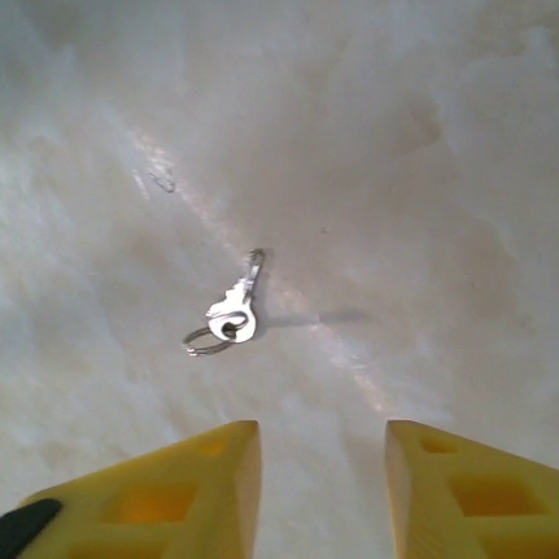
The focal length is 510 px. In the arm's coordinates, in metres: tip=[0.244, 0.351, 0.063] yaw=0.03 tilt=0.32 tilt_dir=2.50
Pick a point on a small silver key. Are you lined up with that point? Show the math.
Small silver key: at (232, 322)
Spot straight below the gripper: (370, 334)
Error right in the picture ≈ -0.041 m
Error up in the picture ≈ 0.000 m
Picture right, in the arm's axes = (cos(yaw), sin(yaw)) = (cos(0.03), sin(0.03)) = (1.000, 0.030)
Picture up, in the arm's axes = (-sin(yaw), cos(yaw)) = (-0.030, 1.000)
Move = error right × picture right + error up × picture up = -0.041 × (1.000, 0.030) + 0.000 × (-0.030, 1.000) = (-0.041, -0.001) m
New position = tip + move = (0.244, 0.351) + (-0.041, -0.001) = (0.203, 0.350) m
Distance to move = √((-0.041)² + (-0.001)²) = 0.041 m
Lined up (within 0.02 m)? 0.041 ≥ 0.02, so no
